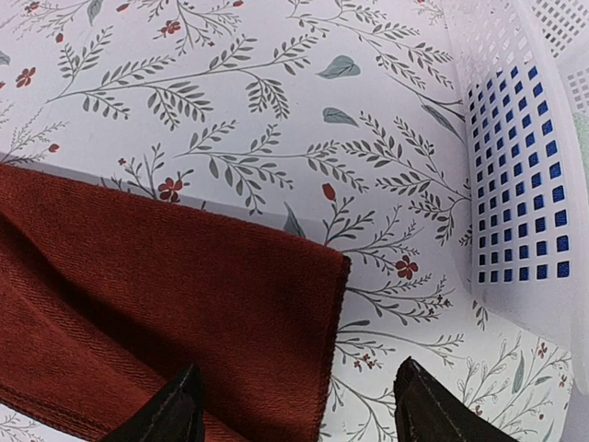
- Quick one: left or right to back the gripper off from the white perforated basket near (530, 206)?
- left
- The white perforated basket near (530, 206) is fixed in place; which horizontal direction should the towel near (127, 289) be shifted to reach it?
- right
